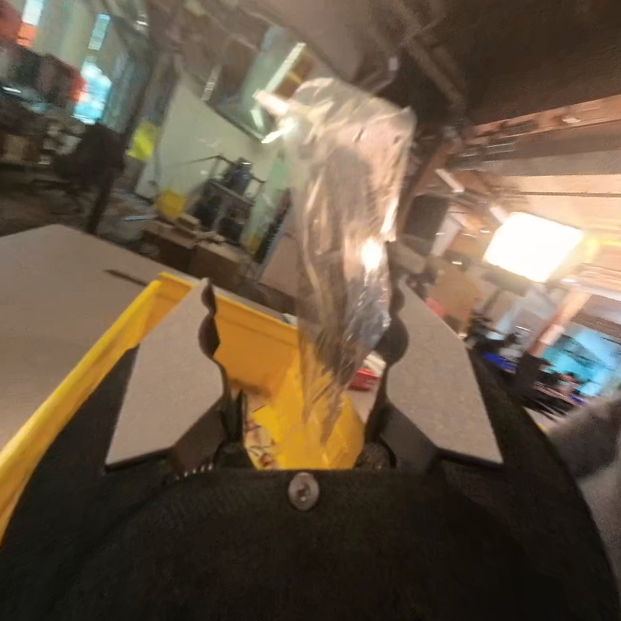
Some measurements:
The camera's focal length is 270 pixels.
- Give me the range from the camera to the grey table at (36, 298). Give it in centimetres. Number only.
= 32.5
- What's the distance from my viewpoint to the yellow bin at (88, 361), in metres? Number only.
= 0.148
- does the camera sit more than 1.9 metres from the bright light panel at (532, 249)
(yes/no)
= No
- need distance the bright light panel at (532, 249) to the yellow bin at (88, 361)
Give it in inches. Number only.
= 51.5
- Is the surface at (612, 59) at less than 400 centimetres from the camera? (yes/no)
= Yes
